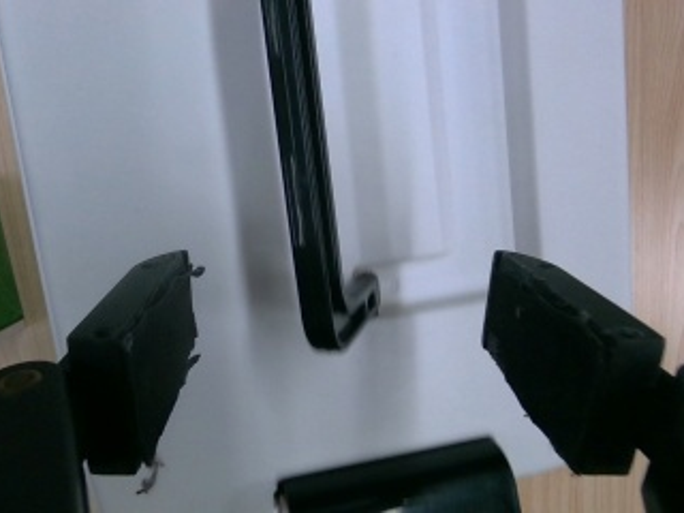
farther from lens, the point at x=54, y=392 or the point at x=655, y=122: the point at x=655, y=122
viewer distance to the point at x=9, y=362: 24.3 cm
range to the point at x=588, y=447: 7.5 cm
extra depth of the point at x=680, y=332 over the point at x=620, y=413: 27.0 cm
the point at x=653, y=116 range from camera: 31.9 cm
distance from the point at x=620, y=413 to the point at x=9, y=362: 28.6 cm
